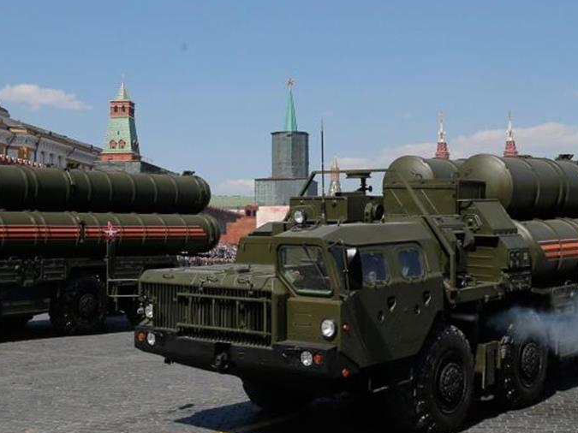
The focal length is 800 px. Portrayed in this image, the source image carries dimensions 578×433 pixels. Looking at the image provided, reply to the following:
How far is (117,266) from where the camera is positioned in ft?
67.8

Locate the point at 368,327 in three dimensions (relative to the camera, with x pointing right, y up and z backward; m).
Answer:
(0.90, -1.25, -8.96)

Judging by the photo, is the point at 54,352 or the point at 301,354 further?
the point at 54,352

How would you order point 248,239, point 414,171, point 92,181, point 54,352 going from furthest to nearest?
point 92,181 → point 54,352 → point 414,171 → point 248,239

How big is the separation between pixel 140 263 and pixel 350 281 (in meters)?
13.2

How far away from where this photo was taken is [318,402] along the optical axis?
40.1 feet

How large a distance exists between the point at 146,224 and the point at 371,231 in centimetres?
1297

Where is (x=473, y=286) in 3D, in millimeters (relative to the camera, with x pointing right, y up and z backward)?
(2512, -952, -10852)

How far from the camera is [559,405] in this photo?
39.4ft

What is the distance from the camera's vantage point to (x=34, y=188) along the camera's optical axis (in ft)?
64.9

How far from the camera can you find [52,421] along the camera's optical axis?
36.1 ft

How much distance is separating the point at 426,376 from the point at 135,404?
15.5 ft

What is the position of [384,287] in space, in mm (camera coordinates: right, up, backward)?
(1103, -830, -9247)

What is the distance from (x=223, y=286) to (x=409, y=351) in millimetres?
2379

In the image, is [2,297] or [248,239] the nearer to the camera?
[248,239]

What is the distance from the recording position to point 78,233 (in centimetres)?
2005

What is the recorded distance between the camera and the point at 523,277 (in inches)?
457

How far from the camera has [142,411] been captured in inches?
459

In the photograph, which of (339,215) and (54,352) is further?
(54,352)

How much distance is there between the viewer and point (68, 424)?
35.6 ft

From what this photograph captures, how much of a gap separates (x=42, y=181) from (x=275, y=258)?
39.8 ft

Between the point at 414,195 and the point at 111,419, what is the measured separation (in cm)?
527

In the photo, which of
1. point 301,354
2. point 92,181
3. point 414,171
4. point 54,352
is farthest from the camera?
point 92,181
